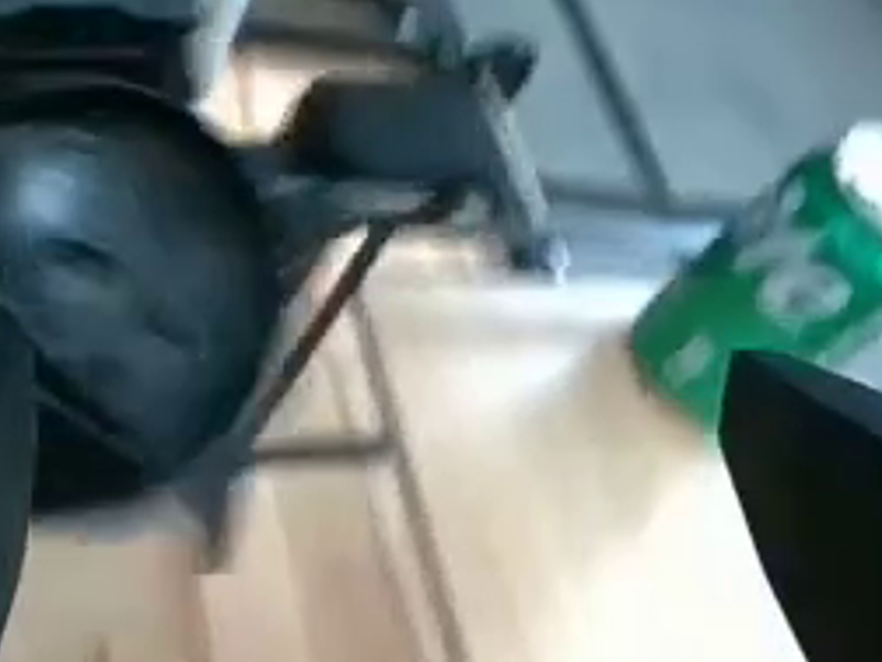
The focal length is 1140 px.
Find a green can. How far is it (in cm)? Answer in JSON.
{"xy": [838, 253], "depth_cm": 37.7}
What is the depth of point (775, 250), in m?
0.395
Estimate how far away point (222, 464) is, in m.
0.225
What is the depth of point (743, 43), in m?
2.625
